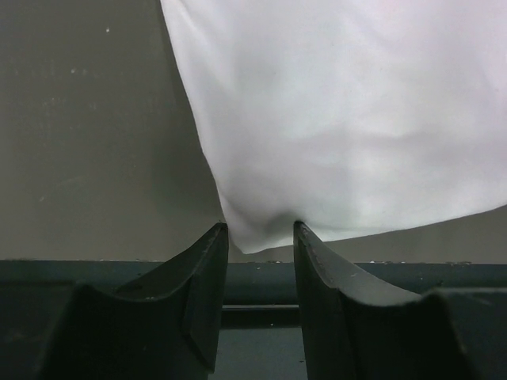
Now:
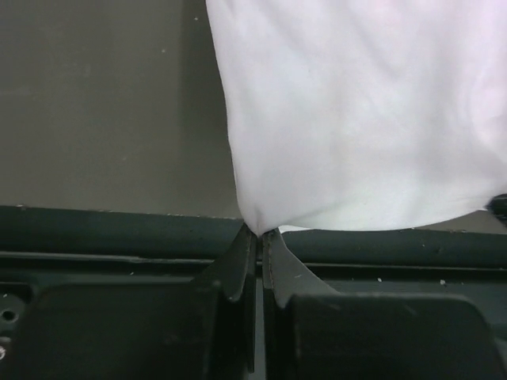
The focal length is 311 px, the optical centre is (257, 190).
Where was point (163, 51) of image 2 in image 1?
[72, 71]
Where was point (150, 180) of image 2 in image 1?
[74, 222]
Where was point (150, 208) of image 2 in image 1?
[79, 254]
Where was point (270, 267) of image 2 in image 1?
on the gripper
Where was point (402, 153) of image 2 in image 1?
[379, 176]
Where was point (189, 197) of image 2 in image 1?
[124, 239]
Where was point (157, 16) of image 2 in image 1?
[59, 30]
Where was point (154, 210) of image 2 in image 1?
[83, 257]
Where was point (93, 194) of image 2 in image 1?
[9, 241]
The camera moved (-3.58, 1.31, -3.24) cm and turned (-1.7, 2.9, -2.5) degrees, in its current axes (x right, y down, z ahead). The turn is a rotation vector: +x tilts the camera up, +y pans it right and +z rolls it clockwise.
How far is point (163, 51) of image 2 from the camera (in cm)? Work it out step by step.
Match in image 1: (72, 71)
Lens distortion: small
With the camera's turn undone = (72, 71) rotated by (1.7, -2.9, 2.5) degrees = (53, 48)
Parallax in x = 53 - 163 = -110 px
Pixels from centre = 53 - 257 = -204 px
Depth = (focal length * move right - pixels from centre * move ahead) / parallax = (311 * (-3.58) - (-204) * (-3.24)) / (-110) = (-1113.38 - 660.96) / (-110) = -1774.34 / (-110) = 16.1 cm
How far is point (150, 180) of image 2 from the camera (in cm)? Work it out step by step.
Match in image 1: (74, 222)
Lens distortion: small
With the camera's turn undone = (74, 222) rotated by (1.7, -2.9, 2.5) degrees = (52, 205)
Parallax in x = 52 - 150 = -98 px
Pixels from centre = 52 - 257 = -205 px
Depth = (focal length * move right - pixels from centre * move ahead) / parallax = (311 * (-3.58) - (-205) * (-3.24)) / (-98) = (-1113.38 - 664.2) / (-98) = -1777.58 / (-98) = 18.1 cm
